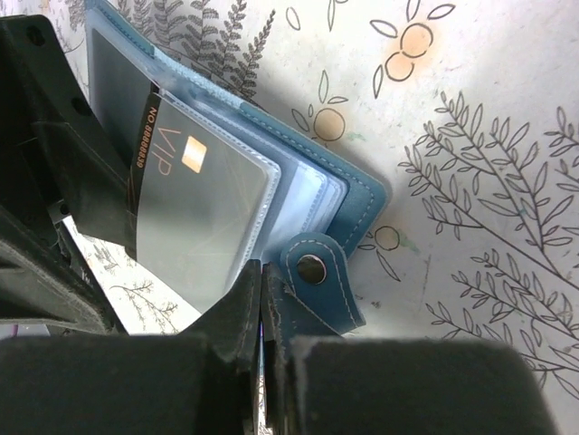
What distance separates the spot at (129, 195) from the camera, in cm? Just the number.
15.7
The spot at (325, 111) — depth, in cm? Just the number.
13.6
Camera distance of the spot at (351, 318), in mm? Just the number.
123
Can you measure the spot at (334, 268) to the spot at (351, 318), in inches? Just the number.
0.7
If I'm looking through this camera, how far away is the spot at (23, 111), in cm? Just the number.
16.7
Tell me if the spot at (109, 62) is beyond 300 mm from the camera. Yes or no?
no
